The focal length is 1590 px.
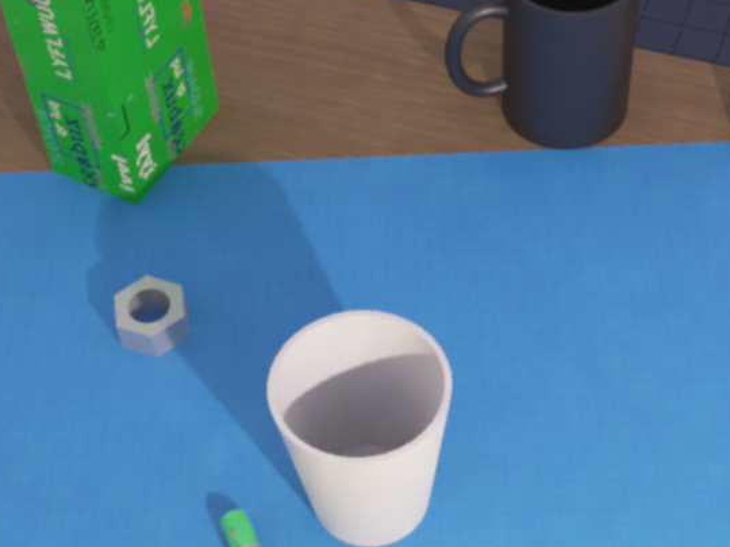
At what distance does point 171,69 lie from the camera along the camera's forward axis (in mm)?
946

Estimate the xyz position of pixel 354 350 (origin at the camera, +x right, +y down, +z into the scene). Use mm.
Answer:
(-5, 39, 798)

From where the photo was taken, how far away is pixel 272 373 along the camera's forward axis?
76.2 cm

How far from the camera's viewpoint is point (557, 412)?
863mm

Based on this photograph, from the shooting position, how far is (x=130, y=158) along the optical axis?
941mm

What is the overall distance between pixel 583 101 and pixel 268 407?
264 mm

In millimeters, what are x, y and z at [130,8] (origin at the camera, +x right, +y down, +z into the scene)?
(-130, -147, 881)

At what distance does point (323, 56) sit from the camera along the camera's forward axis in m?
1.043

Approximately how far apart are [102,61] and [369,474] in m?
0.290

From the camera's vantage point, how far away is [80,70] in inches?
35.05

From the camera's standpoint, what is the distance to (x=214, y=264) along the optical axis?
94.0cm

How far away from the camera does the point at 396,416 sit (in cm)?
82.8

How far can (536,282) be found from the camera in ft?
3.011

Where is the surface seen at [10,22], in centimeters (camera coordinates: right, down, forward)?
(-20.0, -14.1, 89.0)
